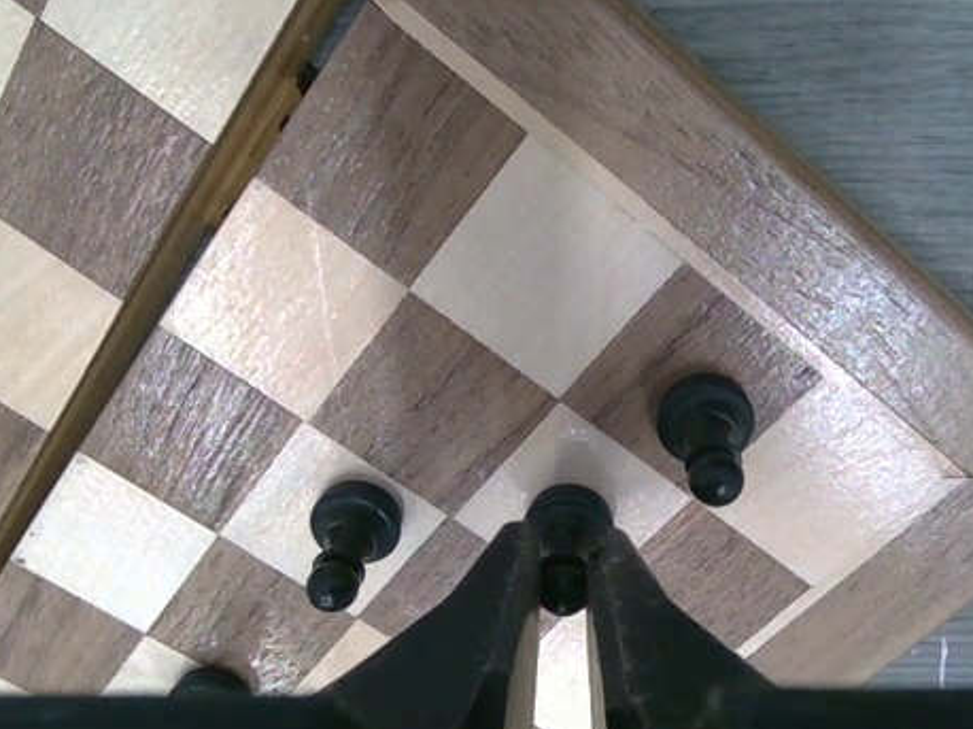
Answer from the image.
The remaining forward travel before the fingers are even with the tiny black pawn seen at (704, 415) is 0.012 meters.
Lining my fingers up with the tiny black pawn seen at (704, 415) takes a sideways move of 0.023 meters right.
